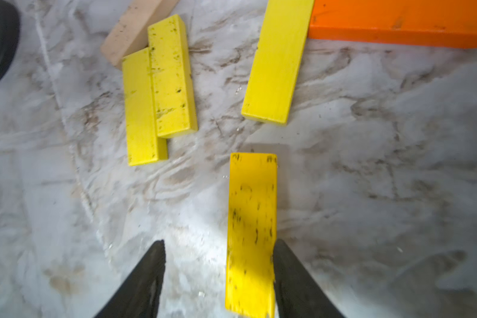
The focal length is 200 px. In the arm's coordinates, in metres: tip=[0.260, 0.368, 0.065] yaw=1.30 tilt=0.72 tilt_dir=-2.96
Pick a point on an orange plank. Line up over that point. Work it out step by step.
Orange plank: at (402, 10)
Where the gripper would land: (239, 233)
Gap right in the image ≈ 0.094 m
Gap up in the image ≈ 0.117 m
Image right, in the arm's axes = (cos(yaw), sin(yaw)) = (cos(1.30), sin(1.30)) = (0.267, 0.964)
Image up, in the arm's axes = (-sin(yaw), cos(yaw)) = (-0.964, 0.267)
Move = gap right * image right + gap up * image up = 0.094 * (0.267, 0.964) + 0.117 * (-0.964, 0.267) = (-0.088, 0.122) m
Target = tip + move = (0.260, 0.368) + (-0.088, 0.122) = (0.172, 0.490) m
Distance to move = sqrt((-0.088)^2 + 0.122^2) = 0.150 m
Lined up before the move (within 0.02 m)? 0.150 >= 0.02, so no
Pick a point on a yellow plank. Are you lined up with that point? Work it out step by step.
Yellow plank: at (275, 51)
Where the gripper would land: (239, 233)
Gap right in the image ≈ 0.026 m
Gap up in the image ≈ 0.108 m
Image right, in the arm's axes = (cos(yaw), sin(yaw)) = (cos(1.30), sin(1.30)) = (0.267, 0.964)
Image up, in the arm's axes = (-sin(yaw), cos(yaw)) = (-0.964, 0.267)
Move = gap right * image right + gap up * image up = 0.026 * (0.267, 0.964) + 0.108 * (-0.964, 0.267) = (-0.097, 0.054) m
Target = tip + move = (0.260, 0.368) + (-0.097, 0.054) = (0.163, 0.422) m
Distance to move = sqrt((-0.097)^2 + 0.054^2) = 0.111 m
Lined up (within 0.02 m)? 0.111 >= 0.02, so no
